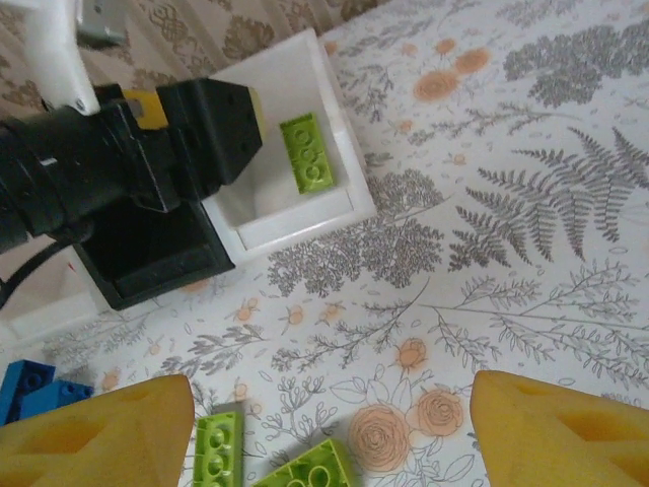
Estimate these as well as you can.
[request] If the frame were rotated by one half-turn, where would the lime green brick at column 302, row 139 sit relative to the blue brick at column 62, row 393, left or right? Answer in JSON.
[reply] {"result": "left"}
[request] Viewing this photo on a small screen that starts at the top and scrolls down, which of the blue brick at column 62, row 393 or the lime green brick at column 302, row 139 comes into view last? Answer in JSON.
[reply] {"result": "the blue brick"}
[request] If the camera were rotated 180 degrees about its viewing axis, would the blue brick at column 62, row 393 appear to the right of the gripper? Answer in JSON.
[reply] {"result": "yes"}
